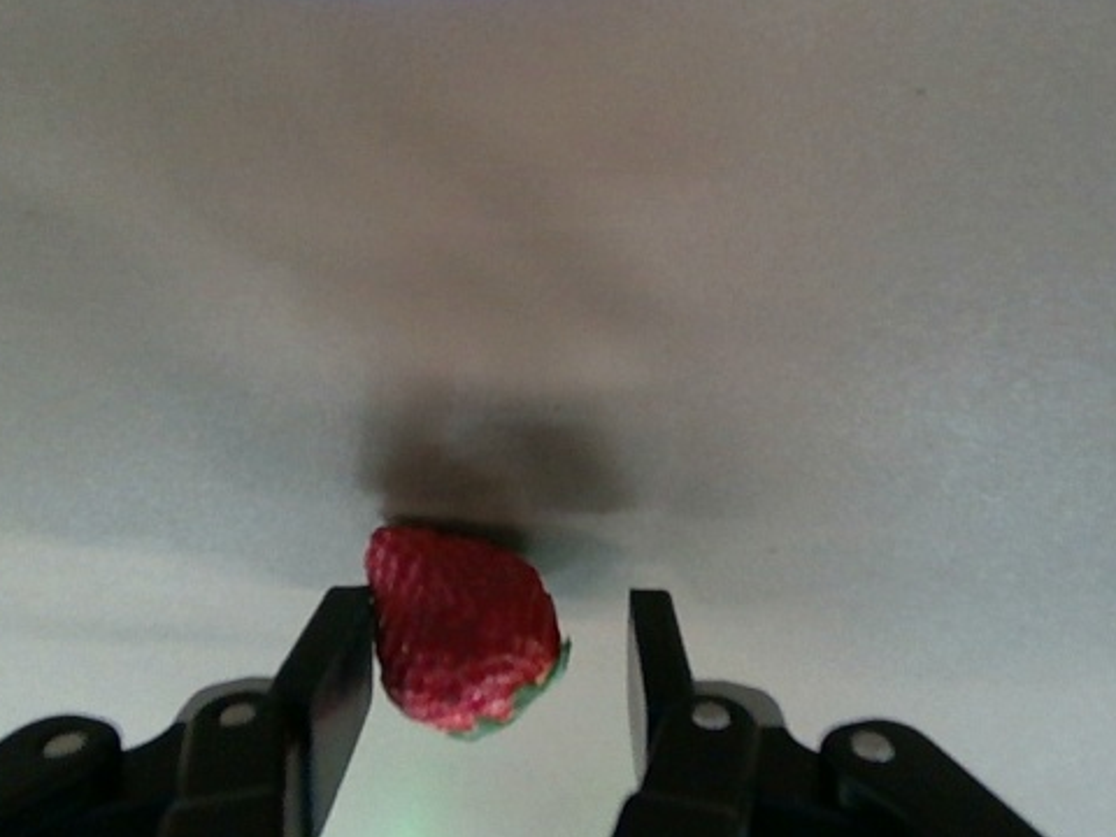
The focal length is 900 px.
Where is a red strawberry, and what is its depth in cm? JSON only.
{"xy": [470, 645], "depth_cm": 14.6}
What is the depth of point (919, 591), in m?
0.170
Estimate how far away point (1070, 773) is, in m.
0.227
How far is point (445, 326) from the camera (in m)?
0.126
